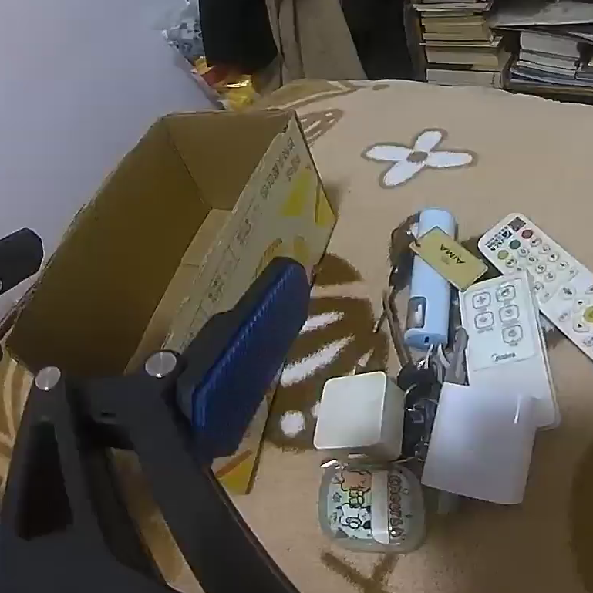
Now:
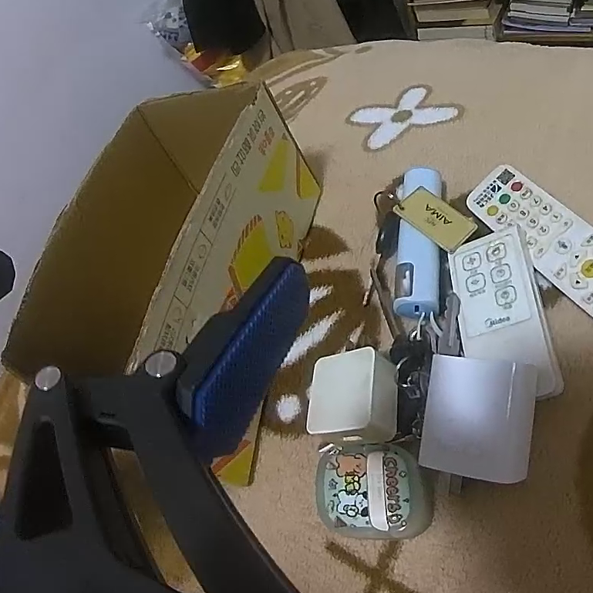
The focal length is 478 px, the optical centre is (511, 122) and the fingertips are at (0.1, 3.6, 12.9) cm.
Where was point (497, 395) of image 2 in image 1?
[500, 424]
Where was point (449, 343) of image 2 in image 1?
[455, 374]
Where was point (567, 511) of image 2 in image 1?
[557, 535]
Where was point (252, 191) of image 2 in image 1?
[276, 214]
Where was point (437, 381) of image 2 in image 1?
[444, 407]
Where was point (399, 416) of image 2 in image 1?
[404, 438]
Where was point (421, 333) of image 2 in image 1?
[428, 363]
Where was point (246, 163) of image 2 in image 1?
[273, 188]
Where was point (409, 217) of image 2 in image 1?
[424, 254]
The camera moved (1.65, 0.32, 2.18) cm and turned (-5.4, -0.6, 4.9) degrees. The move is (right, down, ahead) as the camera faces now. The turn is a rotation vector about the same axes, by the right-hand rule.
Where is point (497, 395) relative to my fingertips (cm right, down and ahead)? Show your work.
In image 1: (500, 424)
Lens distortion: too large to triangulate
Depth by eye ≈ 19.4 cm
Right of the camera ≈ -0.6 cm
Down from the camera ≈ 12.6 cm
Offset = (right, down, depth) - fingertips = (-0.6, 12.6, 19.4) - (0.1, 3.6, 12.9) = (-0.7, 9.0, 6.5) cm
Between the fingers? no
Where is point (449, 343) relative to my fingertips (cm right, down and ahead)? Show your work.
In image 1: (455, 374)
Lens distortion: too large to triangulate
Depth by eye ≈ 24.6 cm
Right of the camera ≈ -3.5 cm
Down from the camera ≈ 12.4 cm
Offset = (right, down, depth) - fingertips = (-3.5, 12.4, 24.6) - (0.1, 3.6, 12.9) = (-3.6, 8.8, 11.7) cm
Between the fingers? no
